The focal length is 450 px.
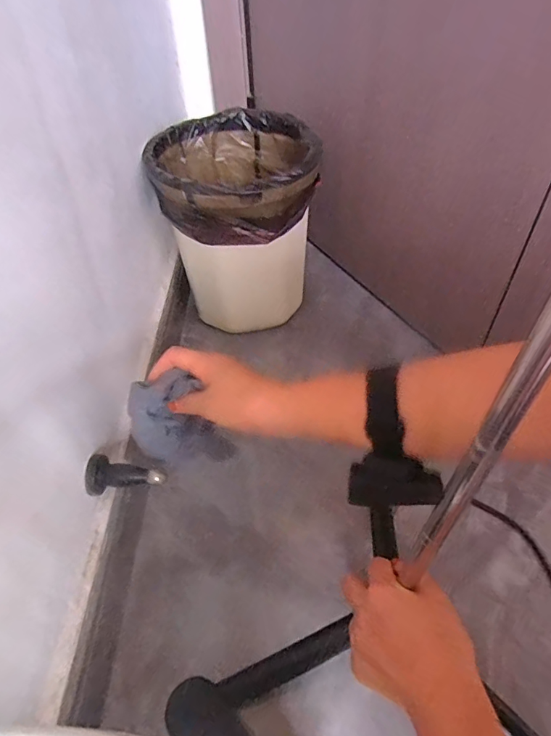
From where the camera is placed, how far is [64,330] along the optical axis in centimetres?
42.5

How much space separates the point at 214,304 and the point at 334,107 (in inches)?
16.96

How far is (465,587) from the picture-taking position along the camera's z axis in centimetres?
52.1

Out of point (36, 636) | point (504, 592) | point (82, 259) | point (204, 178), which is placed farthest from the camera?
point (204, 178)

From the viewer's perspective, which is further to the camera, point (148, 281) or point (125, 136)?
point (148, 281)

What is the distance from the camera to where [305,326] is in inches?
32.63

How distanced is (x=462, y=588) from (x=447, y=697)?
0.249 metres

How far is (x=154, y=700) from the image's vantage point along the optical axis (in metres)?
0.464

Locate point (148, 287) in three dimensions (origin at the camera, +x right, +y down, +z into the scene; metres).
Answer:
(-0.195, -0.124, 0.695)

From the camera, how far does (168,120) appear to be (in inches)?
34.10

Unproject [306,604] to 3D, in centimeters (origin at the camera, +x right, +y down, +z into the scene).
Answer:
(3.7, 28.1, 53.5)

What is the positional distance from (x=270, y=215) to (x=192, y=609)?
518mm

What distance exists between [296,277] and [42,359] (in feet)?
1.717

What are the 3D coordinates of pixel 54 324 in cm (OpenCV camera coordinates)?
(-19.7, -3.9, 40.2)

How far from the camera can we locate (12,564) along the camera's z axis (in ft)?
1.116

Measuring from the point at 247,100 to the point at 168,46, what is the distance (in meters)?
0.204

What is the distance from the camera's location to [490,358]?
0.315 meters

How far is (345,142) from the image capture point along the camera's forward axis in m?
0.856

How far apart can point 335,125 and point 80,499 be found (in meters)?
0.774

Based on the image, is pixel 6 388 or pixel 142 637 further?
pixel 142 637

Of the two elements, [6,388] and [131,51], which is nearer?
[6,388]

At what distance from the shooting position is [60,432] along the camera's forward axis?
1.368 ft

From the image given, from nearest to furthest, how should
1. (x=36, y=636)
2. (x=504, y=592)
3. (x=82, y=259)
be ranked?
(x=36, y=636), (x=82, y=259), (x=504, y=592)
